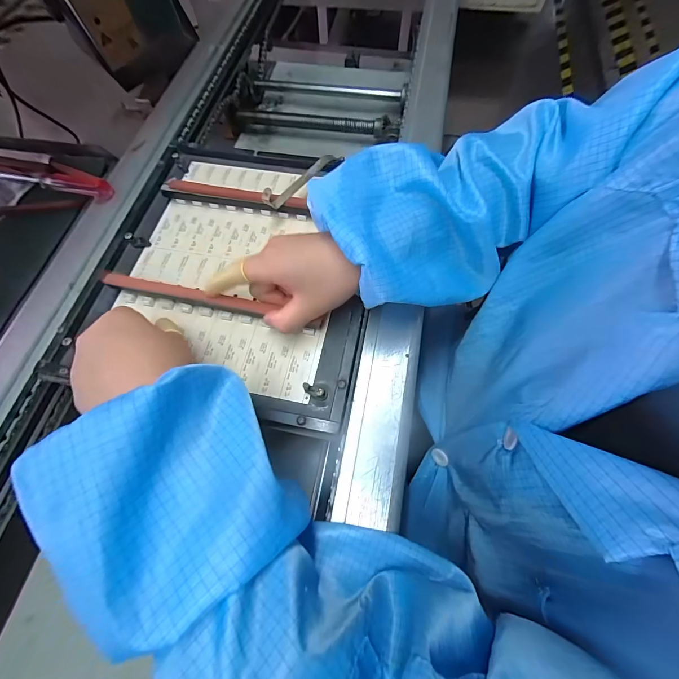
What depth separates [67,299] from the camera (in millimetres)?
320

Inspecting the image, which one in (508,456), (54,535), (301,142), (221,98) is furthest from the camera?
(301,142)

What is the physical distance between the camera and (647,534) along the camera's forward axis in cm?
13.3

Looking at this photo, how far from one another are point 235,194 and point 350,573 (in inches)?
14.07

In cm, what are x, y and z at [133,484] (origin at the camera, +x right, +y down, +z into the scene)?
(-9.5, 6.6, 15.1)

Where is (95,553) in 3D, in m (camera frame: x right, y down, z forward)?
(-0.101, 0.088, 0.135)

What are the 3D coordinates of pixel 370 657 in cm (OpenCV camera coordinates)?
(1.5, 15.5, 16.0)

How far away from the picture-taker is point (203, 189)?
0.353 meters

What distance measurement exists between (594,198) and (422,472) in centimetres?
30.9

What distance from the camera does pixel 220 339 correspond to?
0.304 meters

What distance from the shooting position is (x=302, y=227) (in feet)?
1.174

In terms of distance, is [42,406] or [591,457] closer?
[591,457]

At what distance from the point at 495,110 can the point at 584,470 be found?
233.8cm

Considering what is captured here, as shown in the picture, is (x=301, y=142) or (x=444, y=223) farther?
(x=301, y=142)

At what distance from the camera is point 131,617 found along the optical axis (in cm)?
13.5

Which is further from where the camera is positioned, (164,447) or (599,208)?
(599,208)

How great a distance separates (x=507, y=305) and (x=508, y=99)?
86.99 inches

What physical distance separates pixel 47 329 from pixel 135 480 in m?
0.248

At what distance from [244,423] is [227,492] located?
3.8 cm

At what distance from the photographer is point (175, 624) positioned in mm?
135

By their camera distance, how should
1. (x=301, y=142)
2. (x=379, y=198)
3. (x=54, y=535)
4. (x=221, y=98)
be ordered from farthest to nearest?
(x=301, y=142) > (x=221, y=98) > (x=379, y=198) > (x=54, y=535)

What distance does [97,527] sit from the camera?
137mm

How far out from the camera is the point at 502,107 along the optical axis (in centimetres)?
189.1
